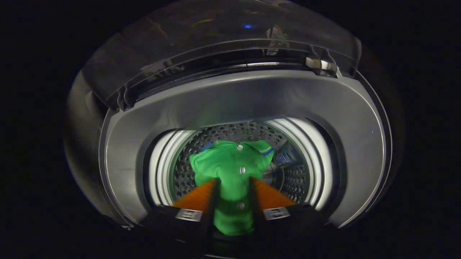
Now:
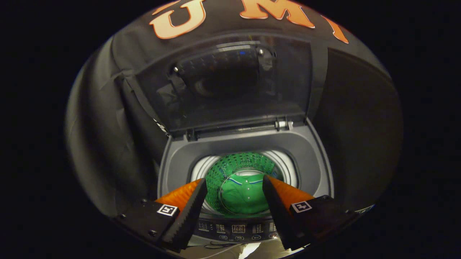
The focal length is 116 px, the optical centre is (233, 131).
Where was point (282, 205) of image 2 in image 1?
on the gripper
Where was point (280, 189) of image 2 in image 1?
on the gripper
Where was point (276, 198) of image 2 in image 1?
on the gripper
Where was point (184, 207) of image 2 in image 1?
on the gripper
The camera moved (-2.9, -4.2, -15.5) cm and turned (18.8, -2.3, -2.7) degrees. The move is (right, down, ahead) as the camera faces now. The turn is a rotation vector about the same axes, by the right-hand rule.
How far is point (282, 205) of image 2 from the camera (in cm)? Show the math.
In image 1: it moves with the camera, so can't triangulate
Depth by eye ≈ 7.3 cm
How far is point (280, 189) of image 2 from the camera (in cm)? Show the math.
In image 1: it moves with the camera, so can't triangulate
Depth by eye ≈ 10.4 cm
